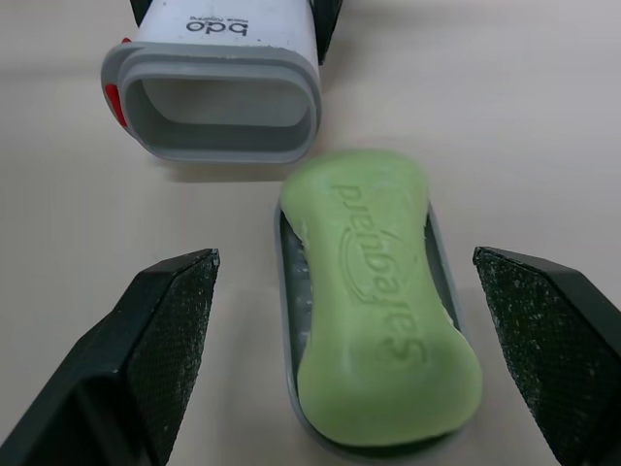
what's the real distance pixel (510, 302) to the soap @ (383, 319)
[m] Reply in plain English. Somewhere around 0.029 m.
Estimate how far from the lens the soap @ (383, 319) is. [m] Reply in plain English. It's about 0.095 m away.
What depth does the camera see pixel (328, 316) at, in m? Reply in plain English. Depth: 0.100 m.
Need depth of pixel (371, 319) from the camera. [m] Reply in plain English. About 0.095 m from the camera.
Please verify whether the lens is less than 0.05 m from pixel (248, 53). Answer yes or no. No
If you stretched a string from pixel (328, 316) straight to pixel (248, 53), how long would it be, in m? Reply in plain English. ~0.085 m
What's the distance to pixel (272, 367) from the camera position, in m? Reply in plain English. About 0.115 m.
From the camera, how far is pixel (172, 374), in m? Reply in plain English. 0.070 m.
